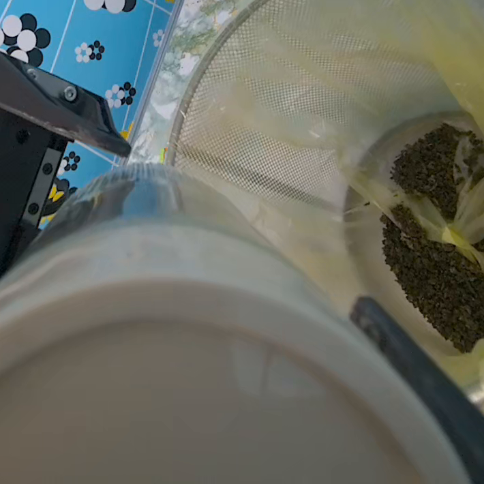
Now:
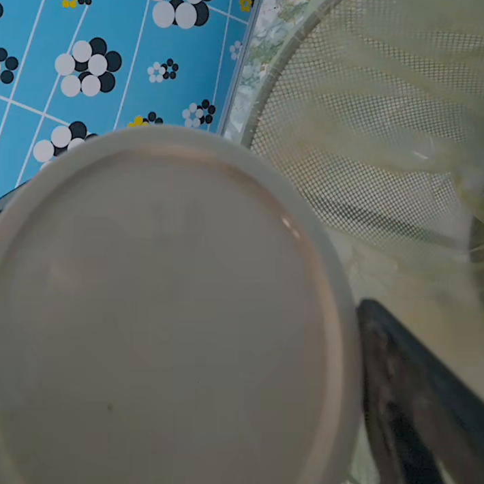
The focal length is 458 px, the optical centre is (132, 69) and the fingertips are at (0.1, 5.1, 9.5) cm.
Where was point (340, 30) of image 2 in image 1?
[264, 25]
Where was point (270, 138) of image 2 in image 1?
[201, 112]
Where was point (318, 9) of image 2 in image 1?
[248, 6]
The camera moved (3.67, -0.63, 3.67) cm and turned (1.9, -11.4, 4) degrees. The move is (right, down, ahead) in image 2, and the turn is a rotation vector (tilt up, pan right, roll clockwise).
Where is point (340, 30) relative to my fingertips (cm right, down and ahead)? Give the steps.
Same point in image 1: (264, 25)
Lens distortion: small
With the camera's turn undone = (264, 25) rotated by (-1.9, 11.4, -4) degrees = (366, 24)
Disparity in x = 366 - 340 = 26 px
Pixels from centre = 366 - 132 = 234 px
Depth = (focal length * move right - pixels from centre * move ahead) / disparity = (458 * 3.67 - 234 * 3.67) / 26 = (1680.86 - 858.78) / 26 = 822.08 / 26 = 31.6 cm
Right of the camera ≈ 14.3 cm
Down from the camera ≈ -2.5 cm
From the fingertips = (right, down, depth) - fingertips = (14.3, -2.5, 31.6) - (0.1, 5.1, 9.5) = (14.2, -7.6, 22.1) cm
Between the fingers? no
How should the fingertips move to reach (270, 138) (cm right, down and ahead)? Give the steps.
Same point in image 1: (201, 112)
Lens distortion: small
With the camera's turn undone = (201, 112) rotated by (-1.9, 11.4, -4) degrees = (302, 122)
Disparity in x = 302 - 270 = 32 px
Pixels from centre = 302 - 132 = 170 px
Depth = (focal length * move right - pixels from centre * move ahead) / disparity = (458 * 3.67 - 170 * 3.67) / 32 = (1680.86 - 623.9) / 32 = 1056.96 / 32 = 33.0 cm
Right of the camera ≈ 10.0 cm
Down from the camera ≈ 4.7 cm
From the fingertips = (right, down, depth) - fingertips = (10.0, 4.7, 33.0) - (0.1, 5.1, 9.5) = (9.9, -0.4, 23.5) cm
Between the fingers? no
